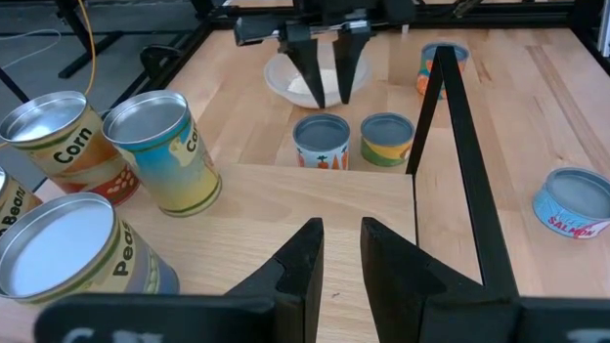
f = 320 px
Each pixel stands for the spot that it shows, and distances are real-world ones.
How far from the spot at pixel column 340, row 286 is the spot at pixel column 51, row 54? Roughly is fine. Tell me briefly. About 3444 mm.
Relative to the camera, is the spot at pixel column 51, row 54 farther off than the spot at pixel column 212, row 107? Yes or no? yes
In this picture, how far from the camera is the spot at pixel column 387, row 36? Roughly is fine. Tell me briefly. Roughly 611 mm from the viewpoint.
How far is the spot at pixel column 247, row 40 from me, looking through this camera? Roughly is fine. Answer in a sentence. The camera is 288 mm from the spot at pixel column 247, row 40.
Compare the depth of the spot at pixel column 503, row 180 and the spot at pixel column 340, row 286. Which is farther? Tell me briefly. The spot at pixel column 503, row 180, I'd say.
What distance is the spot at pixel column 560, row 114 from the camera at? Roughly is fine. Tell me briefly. Somewhere near 418 mm.
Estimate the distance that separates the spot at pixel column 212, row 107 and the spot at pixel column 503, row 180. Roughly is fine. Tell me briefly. approx 417 mm
